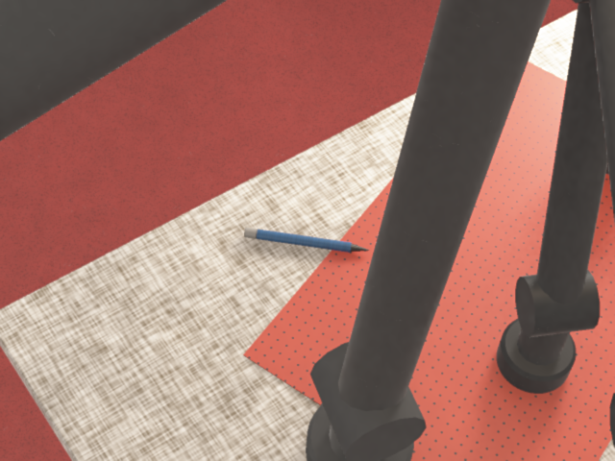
Input: between the marker at (302, 240) and the surface at (36, 137) which is further from camera
Output: surface at (36, 137)
Input: Next: the surface at (127, 30) or the surface at (317, 368), which is closer to the camera?
Output: surface at (127, 30)
Input: In this picture, how far from the camera is the surface at (590, 425), in m? Round it.
Output: 1.2
Input: Say the depth of the surface at (159, 65). Measure in m. Round it.
Output: 2.7
